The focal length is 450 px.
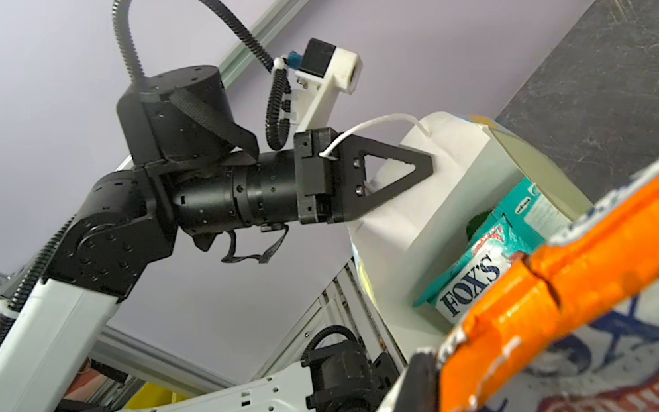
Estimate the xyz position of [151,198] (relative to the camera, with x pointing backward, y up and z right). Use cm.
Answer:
(-36.6, 0.9, -12.4)

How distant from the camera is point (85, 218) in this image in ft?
1.190

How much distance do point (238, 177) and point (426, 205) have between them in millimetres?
150

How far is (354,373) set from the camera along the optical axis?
52.2 centimetres

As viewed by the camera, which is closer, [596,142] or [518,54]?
[596,142]

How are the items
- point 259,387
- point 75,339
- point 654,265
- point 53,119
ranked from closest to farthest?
1. point 654,265
2. point 75,339
3. point 259,387
4. point 53,119

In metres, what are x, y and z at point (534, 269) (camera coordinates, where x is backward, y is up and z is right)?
(-0.068, -0.010, 0.033)

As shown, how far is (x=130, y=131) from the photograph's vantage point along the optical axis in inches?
13.74

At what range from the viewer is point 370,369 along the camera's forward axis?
534 mm

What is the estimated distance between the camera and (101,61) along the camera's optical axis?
25.33 inches

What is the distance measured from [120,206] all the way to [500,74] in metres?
0.648

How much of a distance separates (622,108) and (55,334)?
65.4 cm

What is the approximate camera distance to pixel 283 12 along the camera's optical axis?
25.00 inches

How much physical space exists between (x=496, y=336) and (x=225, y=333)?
0.831 meters

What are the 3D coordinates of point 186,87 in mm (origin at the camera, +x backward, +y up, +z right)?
(-334, 80, -96)

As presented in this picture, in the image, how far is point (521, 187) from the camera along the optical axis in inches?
14.88

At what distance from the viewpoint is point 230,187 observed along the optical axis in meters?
0.371

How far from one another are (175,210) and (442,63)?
0.525 meters

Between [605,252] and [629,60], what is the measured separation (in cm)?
69.3

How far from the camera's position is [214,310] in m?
0.837

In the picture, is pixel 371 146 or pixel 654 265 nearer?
pixel 654 265

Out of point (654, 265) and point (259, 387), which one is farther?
point (259, 387)

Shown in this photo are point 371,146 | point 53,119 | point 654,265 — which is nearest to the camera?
point 654,265
